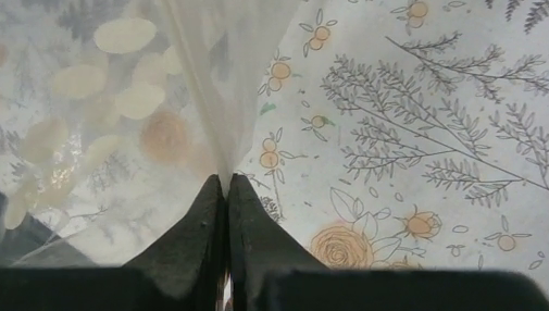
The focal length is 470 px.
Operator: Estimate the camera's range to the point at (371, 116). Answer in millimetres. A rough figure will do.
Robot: approx. 308 mm
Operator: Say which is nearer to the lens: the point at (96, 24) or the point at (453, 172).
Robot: the point at (453, 172)
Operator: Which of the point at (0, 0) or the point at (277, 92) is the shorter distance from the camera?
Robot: the point at (277, 92)
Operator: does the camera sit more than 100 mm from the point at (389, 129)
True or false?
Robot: true
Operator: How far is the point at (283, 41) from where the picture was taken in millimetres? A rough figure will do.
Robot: approx. 318 mm
